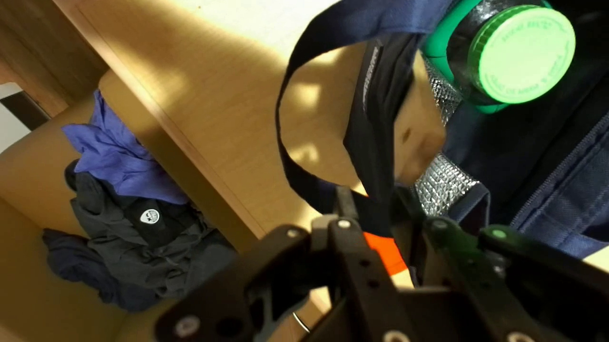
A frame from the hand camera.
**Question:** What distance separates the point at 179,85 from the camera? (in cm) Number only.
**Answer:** 42.3

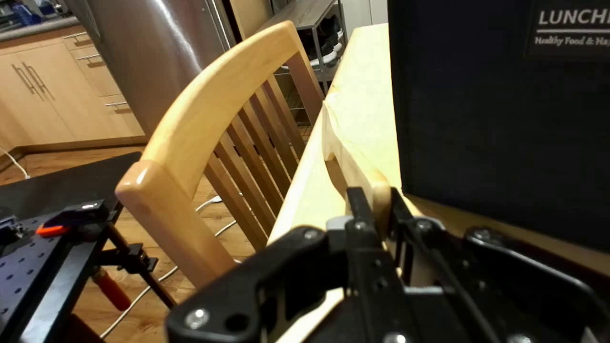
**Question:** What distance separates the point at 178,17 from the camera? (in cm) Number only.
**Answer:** 130.4

